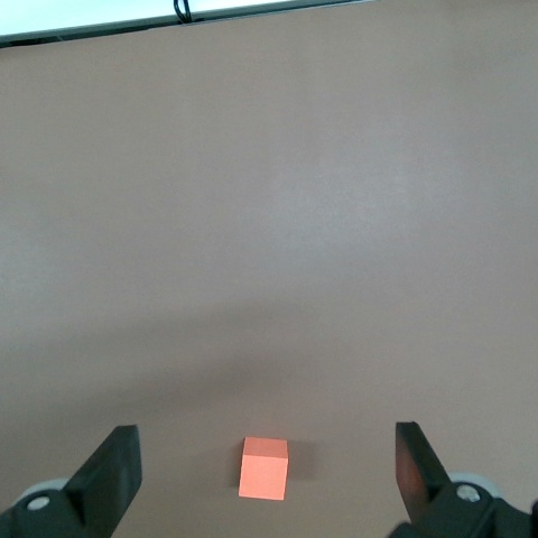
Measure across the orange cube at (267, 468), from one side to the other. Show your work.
Actual span ≈ 6.3 cm
Opposite edges: (241, 466), (287, 470)
Apparent span = √((287 - 241)² + (470 - 466)²) = 46 px
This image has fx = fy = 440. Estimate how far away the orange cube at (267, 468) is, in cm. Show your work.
Depth = focal length · actual span / apparent span = 440 · 6.3 / 46 = 60.3 cm
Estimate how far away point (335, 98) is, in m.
0.625
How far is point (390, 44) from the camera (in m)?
0.624
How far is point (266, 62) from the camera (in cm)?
61.9
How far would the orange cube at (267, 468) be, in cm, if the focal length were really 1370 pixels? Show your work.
Depth = focal length · actual span / apparent span = 1370 · 6.3 / 46 = 187.6 cm
